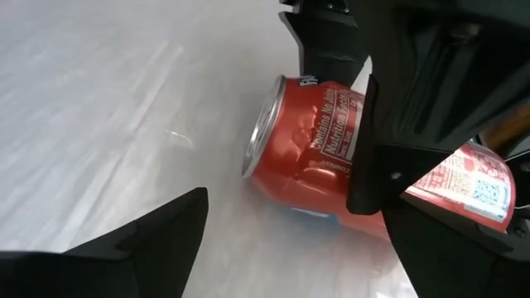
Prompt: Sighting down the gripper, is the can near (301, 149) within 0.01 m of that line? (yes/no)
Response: no

